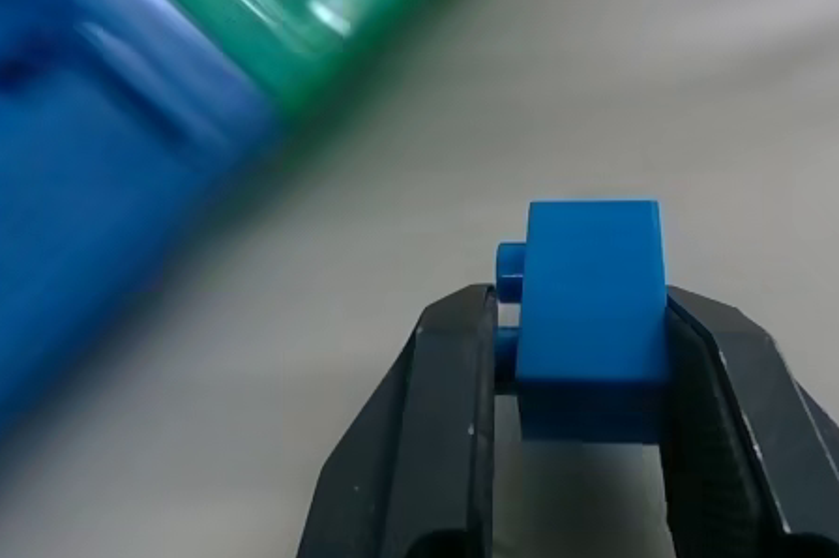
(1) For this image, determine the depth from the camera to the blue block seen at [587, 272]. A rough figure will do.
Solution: about 9 centimetres
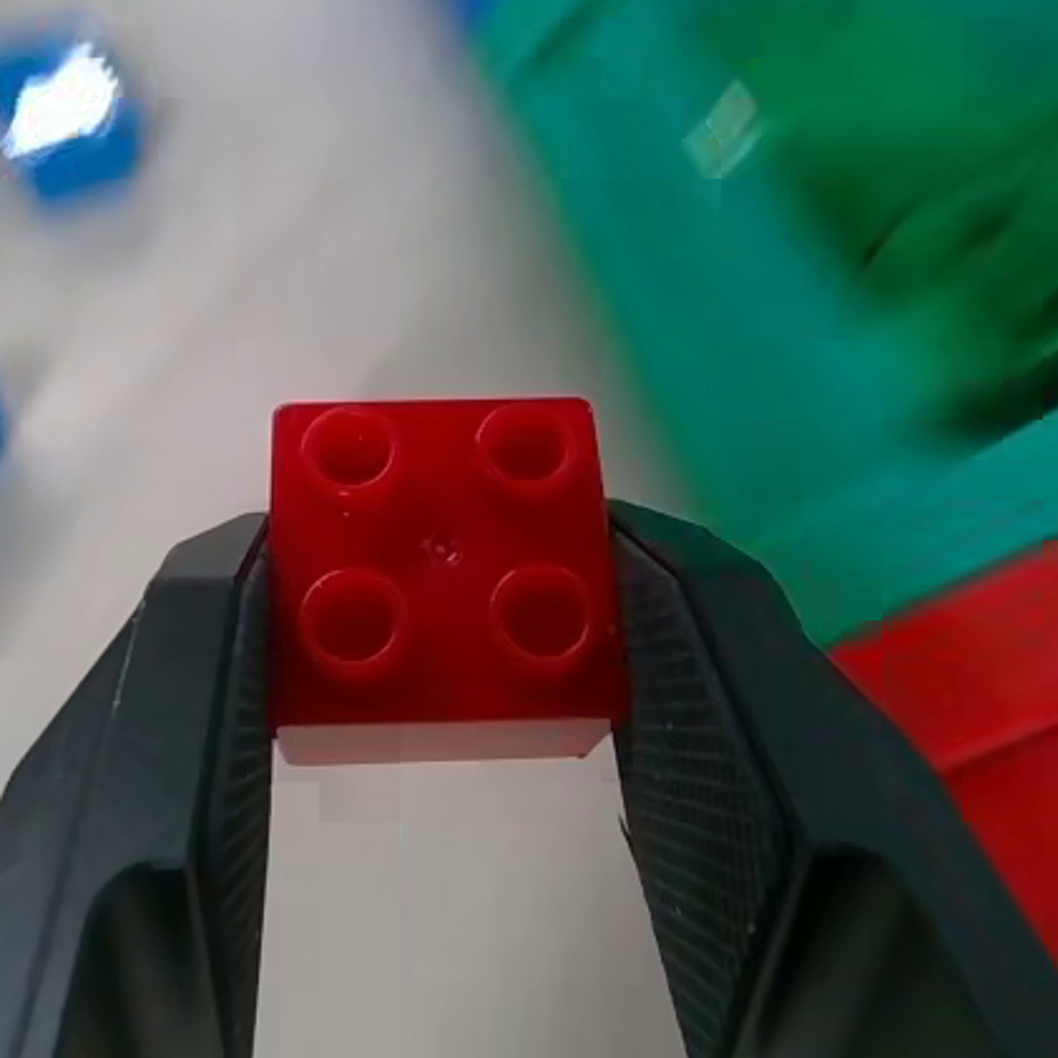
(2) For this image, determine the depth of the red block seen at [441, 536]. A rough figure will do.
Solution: about 9 centimetres
